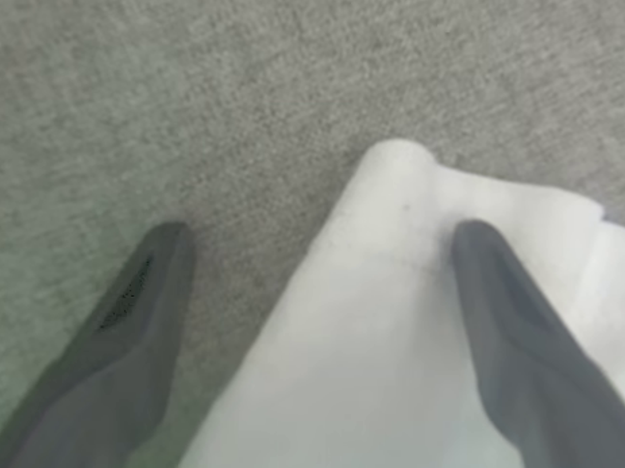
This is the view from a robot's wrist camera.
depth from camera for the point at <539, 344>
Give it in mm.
79

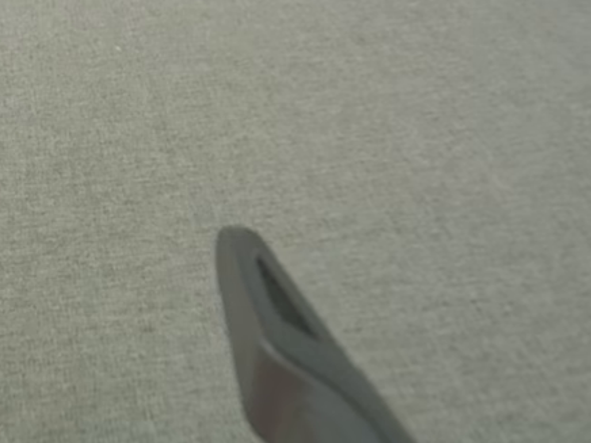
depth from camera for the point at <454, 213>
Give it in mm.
233

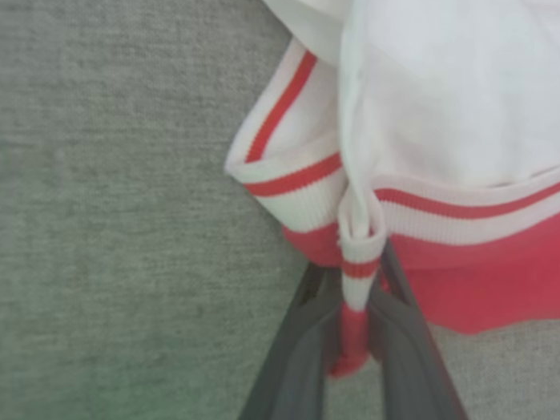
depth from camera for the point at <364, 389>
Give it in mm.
110

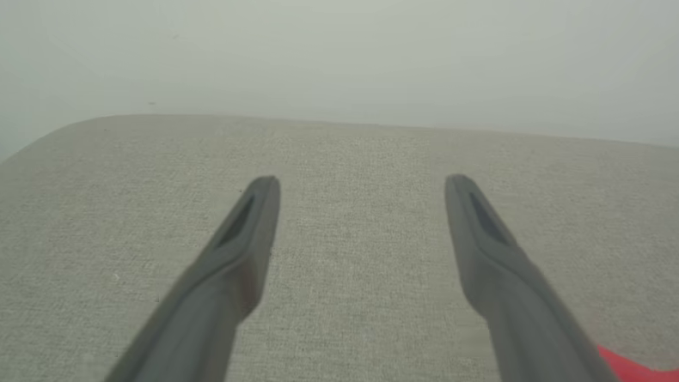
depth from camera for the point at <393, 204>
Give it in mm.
340

